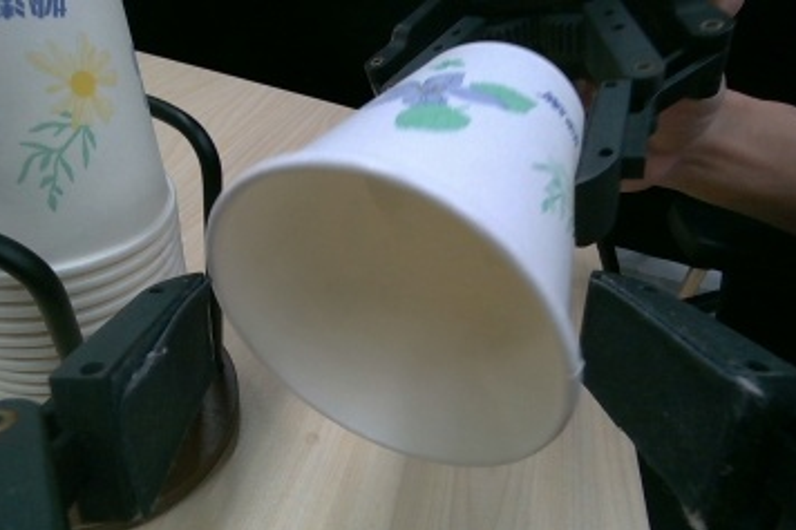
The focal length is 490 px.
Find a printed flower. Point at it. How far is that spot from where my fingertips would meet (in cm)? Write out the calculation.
Where the fingertips would meet: at (390, 300), depth ≈ 11.4 cm
Printed flower: at (81, 72), depth ≈ 10.5 cm
Ahead = object depth - fingertip depth = 10.5 - 11.4 = -0.9 cm
Right of the fingertips ≈ -6.8 cm
Down from the fingertips ≈ -5.0 cm
Straight-line distance = sqrt(ahead^2 + right^2 + down^2) = sqrt((-0.9)^2 + (-6.8)^2 + (-5.0)^2) = 8.5 cm
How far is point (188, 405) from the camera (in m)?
0.083
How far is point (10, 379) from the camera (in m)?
0.140
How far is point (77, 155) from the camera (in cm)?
11.0
